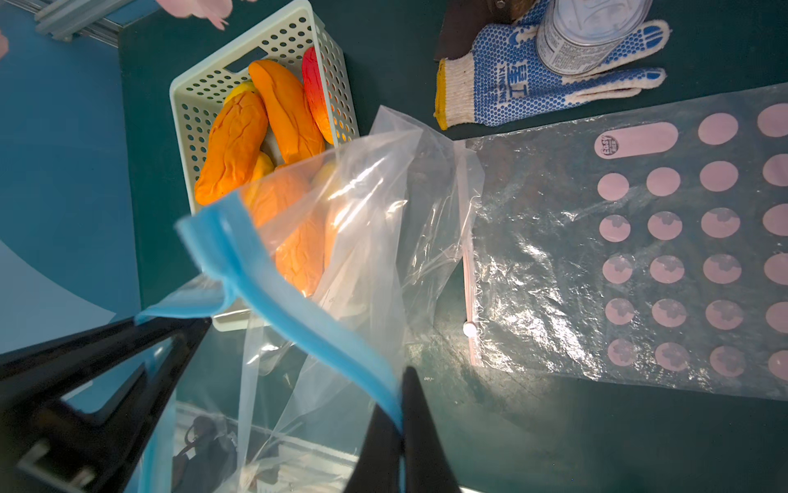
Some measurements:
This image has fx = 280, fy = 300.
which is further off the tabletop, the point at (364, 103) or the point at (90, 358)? The point at (90, 358).
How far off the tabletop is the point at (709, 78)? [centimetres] 0.0 cm.
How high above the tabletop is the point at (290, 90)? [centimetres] 5.8 cm.
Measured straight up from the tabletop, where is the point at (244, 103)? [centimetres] 7.2 cm.
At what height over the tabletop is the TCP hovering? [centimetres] 26.1 cm.
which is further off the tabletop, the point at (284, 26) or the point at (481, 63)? The point at (284, 26).
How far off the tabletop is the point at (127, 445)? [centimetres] 28.4 cm.
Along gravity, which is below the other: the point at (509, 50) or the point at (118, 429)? The point at (509, 50).
